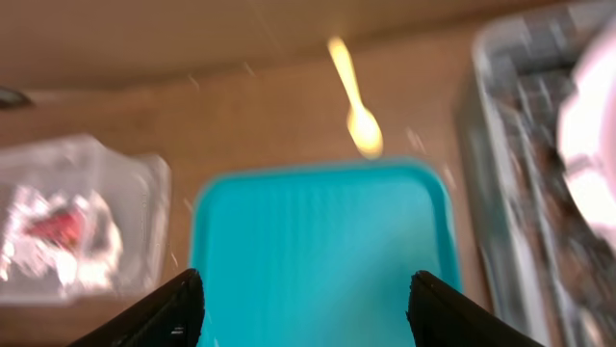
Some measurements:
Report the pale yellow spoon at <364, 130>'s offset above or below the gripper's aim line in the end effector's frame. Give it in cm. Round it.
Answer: 4 cm down.
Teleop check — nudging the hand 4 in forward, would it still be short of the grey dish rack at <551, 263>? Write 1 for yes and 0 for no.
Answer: 1
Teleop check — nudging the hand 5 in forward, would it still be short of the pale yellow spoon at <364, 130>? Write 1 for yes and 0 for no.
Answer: 1
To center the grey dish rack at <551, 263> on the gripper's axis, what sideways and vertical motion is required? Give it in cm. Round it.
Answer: 21 cm right, then 11 cm down.
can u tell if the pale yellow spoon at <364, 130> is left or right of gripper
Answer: Right.
